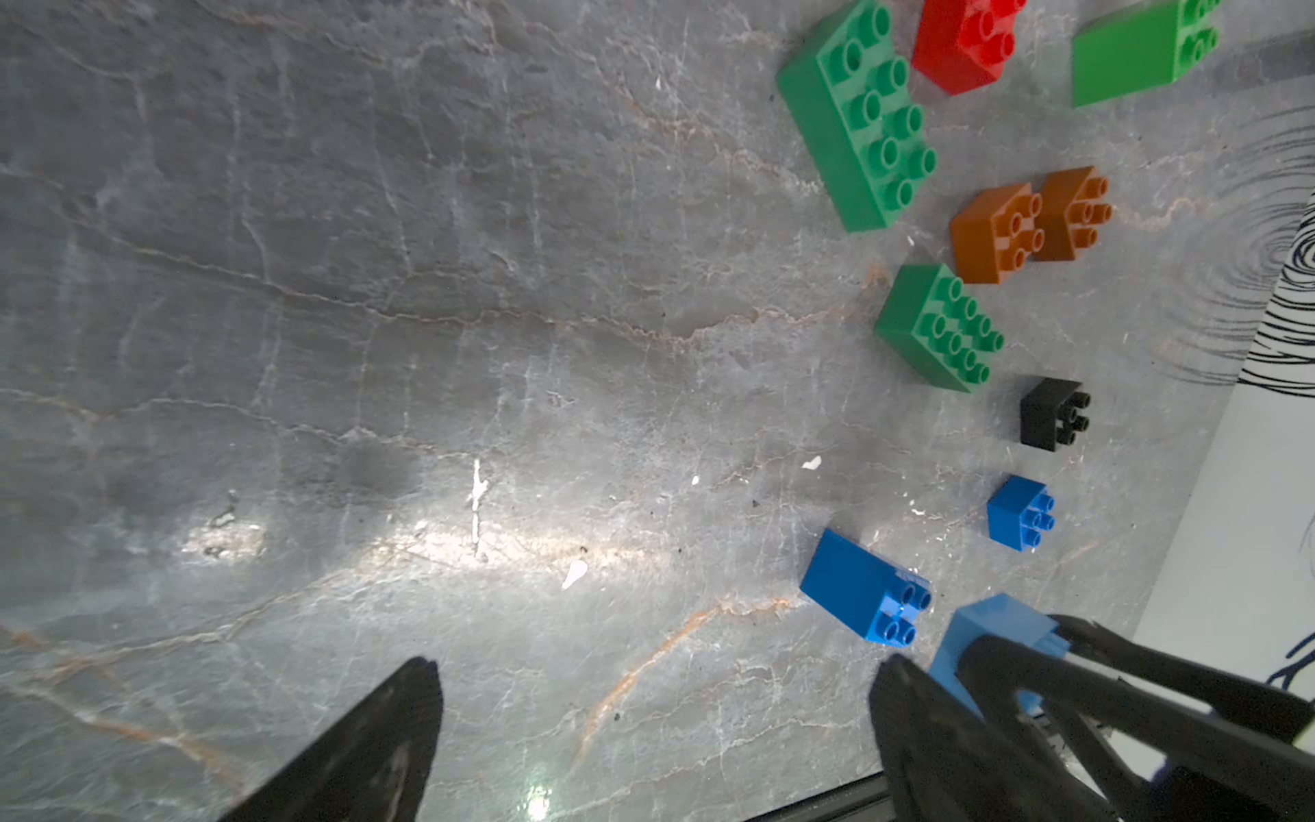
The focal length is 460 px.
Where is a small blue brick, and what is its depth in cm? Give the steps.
Position in the image: (874, 594)
Edges: (848, 626), (883, 559)
Apparent span = sqrt((883 - 848)^2 + (626 - 559)^2) = 76 px
Real span ≈ 3.1 cm
Distance = focal length * real span / apparent span = 460 * 3.1 / 76 = 18.8 cm
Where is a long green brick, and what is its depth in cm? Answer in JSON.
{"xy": [842, 83], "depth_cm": 14.9}
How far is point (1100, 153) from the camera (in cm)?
27.1
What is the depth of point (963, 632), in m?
0.146
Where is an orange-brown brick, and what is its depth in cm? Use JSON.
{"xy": [997, 235], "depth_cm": 20.8}
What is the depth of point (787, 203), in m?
0.172
